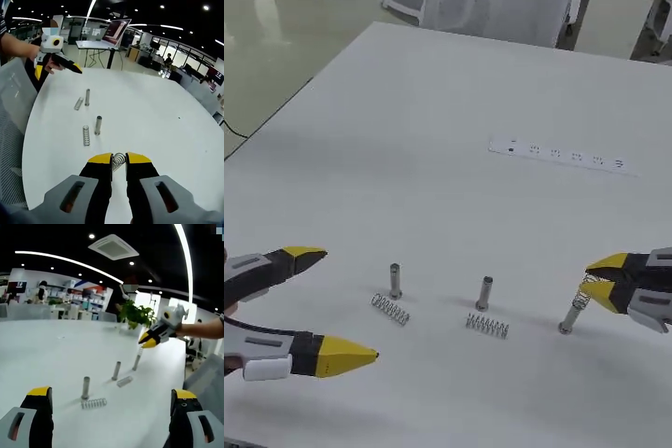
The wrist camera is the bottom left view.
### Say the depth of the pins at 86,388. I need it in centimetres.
18.2 cm

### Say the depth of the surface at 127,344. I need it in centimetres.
65.6 cm

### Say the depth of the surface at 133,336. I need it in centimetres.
93.5 cm

